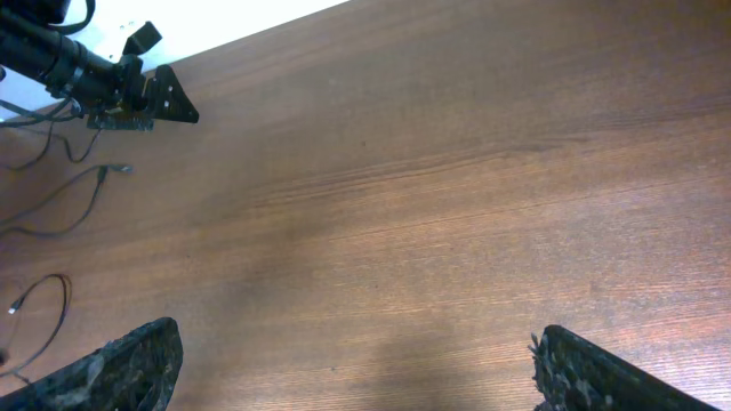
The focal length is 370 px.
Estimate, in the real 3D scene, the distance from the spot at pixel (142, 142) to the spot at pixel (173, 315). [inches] The estimated distance from the spot at pixel (173, 315) to the spot at pixel (142, 142) is 14.9 inches.
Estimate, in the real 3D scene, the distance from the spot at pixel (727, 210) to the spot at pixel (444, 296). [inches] The estimated distance from the spot at pixel (444, 296) to the spot at pixel (727, 210) is 12.0 inches.
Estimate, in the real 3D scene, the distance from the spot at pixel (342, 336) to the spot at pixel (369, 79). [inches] The estimated distance from the spot at pixel (369, 79) to the spot at pixel (342, 336) is 15.8 inches.
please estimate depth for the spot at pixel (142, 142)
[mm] From the viewpoint of this photo, the spot at pixel (142, 142) is 726 millimeters away.
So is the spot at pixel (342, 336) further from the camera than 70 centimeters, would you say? No.
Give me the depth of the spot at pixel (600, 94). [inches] In this image, the depth of the spot at pixel (600, 94) is roughly 18.8 inches.
